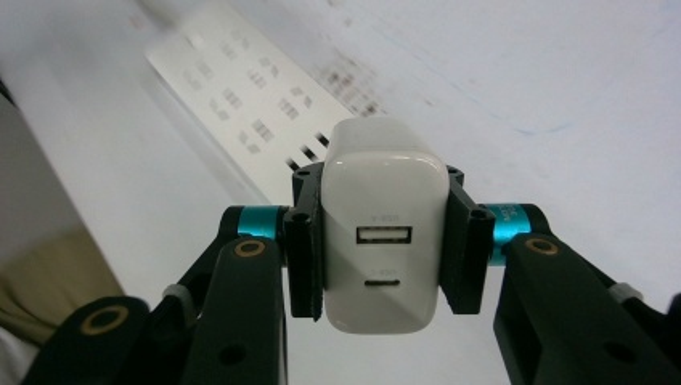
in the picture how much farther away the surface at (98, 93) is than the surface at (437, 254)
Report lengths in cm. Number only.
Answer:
24.3
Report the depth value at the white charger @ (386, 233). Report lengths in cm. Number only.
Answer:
9.2
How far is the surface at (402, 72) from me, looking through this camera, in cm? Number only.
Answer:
28.8
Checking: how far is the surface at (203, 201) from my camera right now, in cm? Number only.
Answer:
28.2
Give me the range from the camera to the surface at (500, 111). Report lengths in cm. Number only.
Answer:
26.4
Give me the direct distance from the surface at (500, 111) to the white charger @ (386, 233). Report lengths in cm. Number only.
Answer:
21.7
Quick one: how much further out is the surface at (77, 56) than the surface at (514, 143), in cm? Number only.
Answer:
10.6
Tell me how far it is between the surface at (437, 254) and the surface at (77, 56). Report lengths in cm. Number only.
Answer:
43.1
